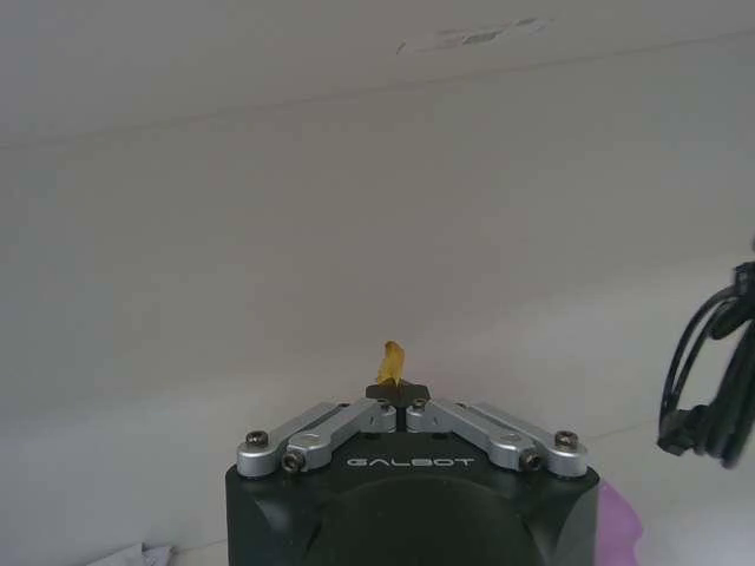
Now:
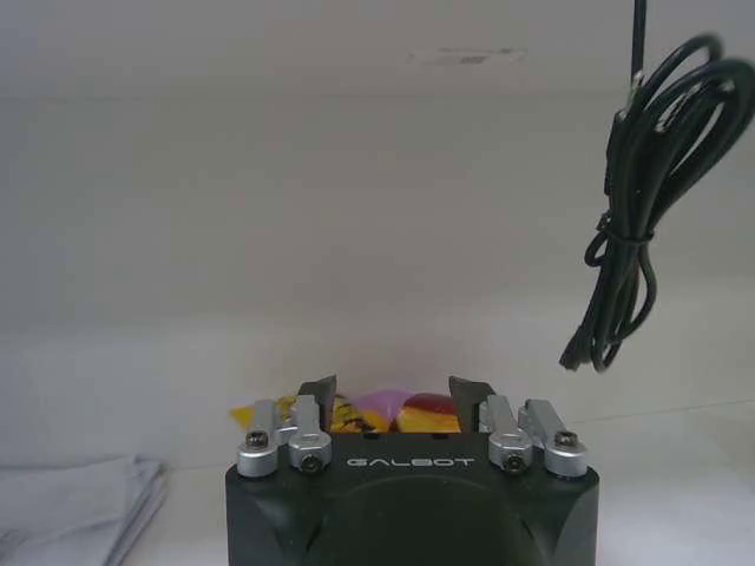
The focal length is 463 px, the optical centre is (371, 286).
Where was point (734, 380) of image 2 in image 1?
out of view
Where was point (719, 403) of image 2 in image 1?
out of view
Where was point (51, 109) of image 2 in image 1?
out of view
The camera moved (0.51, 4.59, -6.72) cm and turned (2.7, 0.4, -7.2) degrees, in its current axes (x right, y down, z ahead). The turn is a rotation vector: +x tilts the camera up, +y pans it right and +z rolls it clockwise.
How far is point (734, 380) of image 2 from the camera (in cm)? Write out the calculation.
In image 1: out of view, so can't triangulate
Depth by eye ~ 54.5 cm
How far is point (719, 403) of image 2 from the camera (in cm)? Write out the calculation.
In image 1: out of view, so can't triangulate
Depth by eye ~ 54.7 cm
